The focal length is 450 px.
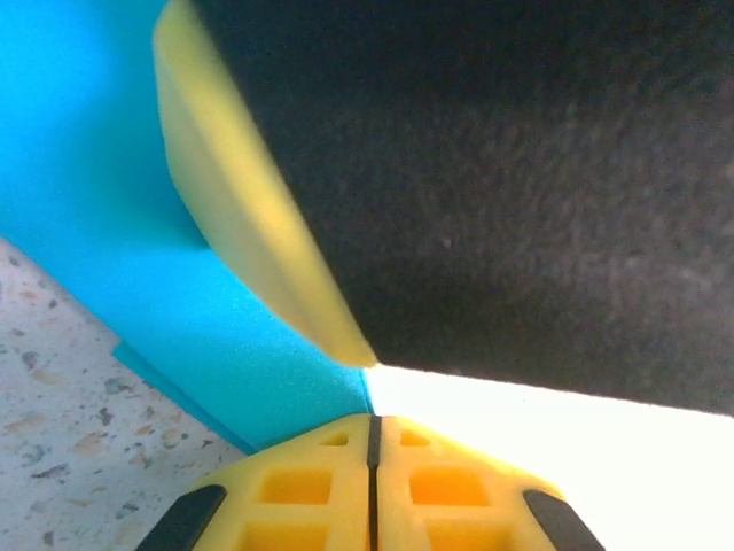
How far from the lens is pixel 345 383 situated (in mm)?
84

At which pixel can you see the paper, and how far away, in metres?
[103,207], 0.062 metres

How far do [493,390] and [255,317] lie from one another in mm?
66

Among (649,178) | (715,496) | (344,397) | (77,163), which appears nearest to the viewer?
(649,178)

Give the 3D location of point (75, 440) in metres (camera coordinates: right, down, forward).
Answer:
(-0.045, 0.025, 0.068)

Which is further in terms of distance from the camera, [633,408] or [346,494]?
[633,408]

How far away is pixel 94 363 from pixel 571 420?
12.2 cm

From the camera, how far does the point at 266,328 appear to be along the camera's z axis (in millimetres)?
76

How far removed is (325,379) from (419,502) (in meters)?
0.026

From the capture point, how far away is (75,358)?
0.066 m

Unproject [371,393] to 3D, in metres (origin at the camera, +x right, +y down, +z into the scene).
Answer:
(0.001, 0.025, 0.093)

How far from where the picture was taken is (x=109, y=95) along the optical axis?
0.199 ft

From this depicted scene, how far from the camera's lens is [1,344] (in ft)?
0.202

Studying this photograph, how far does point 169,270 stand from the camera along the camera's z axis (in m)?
0.067

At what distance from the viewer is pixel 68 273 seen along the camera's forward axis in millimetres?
63

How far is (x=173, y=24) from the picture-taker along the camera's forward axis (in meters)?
0.032

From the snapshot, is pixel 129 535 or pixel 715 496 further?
pixel 715 496

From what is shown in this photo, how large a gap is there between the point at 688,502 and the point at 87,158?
0.229 m
